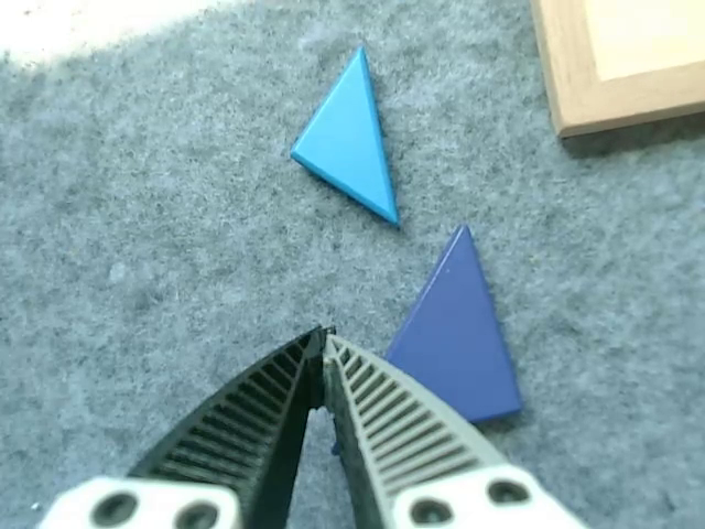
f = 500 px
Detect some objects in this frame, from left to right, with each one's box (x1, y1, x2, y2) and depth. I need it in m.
dark blue triangle block: [291, 47, 399, 225], 0.128 m
dark blue triangle block: [387, 226, 522, 422], 0.120 m
wooden tray: [532, 0, 705, 137], 0.122 m

